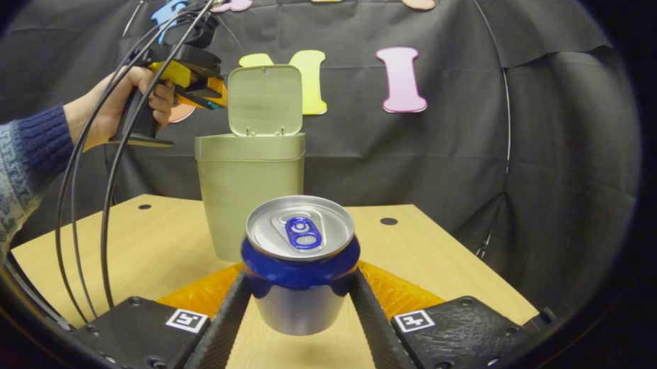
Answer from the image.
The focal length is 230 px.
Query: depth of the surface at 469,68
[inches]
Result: Roughly 25.9 inches.
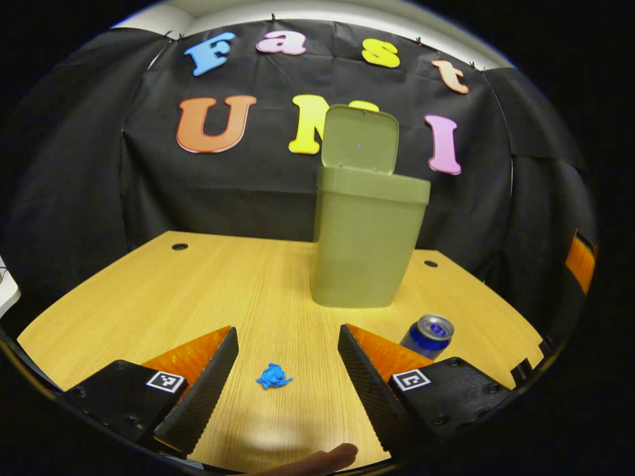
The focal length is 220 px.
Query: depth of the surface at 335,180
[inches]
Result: Roughly 11.6 inches.
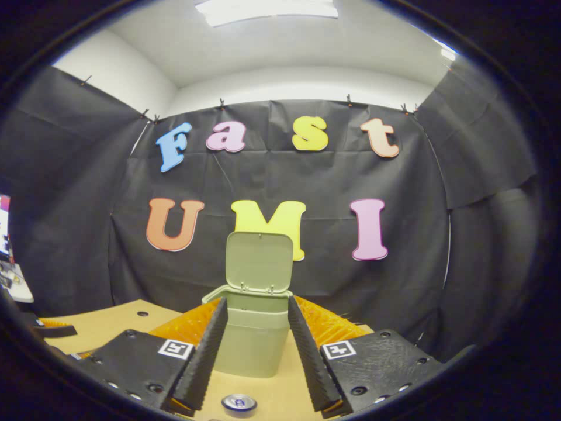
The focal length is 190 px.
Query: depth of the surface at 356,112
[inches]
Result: Roughly 34.8 inches.
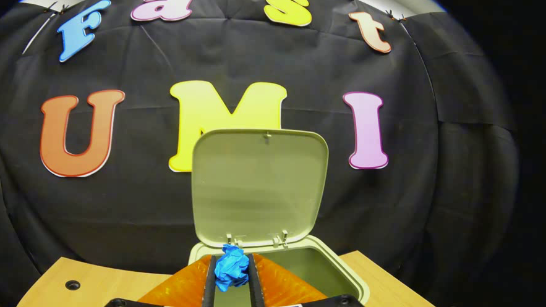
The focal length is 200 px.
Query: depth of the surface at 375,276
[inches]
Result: Roughly 17.1 inches.
